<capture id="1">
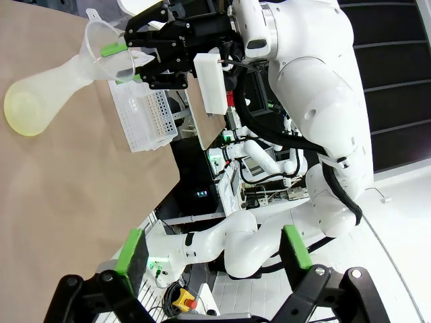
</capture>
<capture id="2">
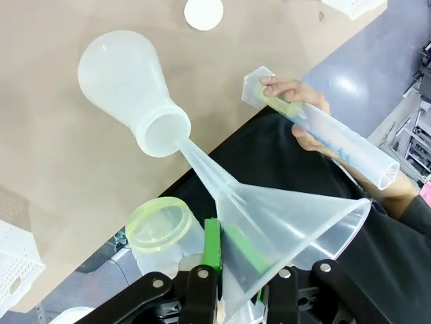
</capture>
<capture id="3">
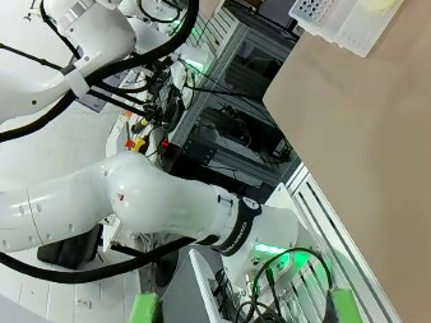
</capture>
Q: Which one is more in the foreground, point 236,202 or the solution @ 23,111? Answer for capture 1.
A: solution @ 23,111
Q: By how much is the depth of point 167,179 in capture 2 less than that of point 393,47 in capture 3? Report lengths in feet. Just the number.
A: 0.5
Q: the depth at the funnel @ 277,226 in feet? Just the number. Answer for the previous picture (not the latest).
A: 0.4
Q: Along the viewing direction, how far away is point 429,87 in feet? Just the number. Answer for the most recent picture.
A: 1.9
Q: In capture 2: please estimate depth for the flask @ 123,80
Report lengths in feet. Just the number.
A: 0.8
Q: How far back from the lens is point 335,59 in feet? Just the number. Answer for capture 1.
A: 1.0
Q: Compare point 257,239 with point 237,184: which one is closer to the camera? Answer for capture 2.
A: point 257,239
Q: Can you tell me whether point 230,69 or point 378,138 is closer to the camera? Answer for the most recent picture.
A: point 378,138
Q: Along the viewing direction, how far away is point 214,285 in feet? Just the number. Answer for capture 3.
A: 3.5
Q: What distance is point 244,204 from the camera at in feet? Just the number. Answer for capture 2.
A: 0.5
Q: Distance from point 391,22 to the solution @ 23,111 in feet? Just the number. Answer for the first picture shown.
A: 17.7
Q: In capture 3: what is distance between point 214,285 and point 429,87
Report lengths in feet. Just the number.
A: 2.3
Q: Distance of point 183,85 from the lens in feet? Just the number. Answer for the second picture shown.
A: 1.3
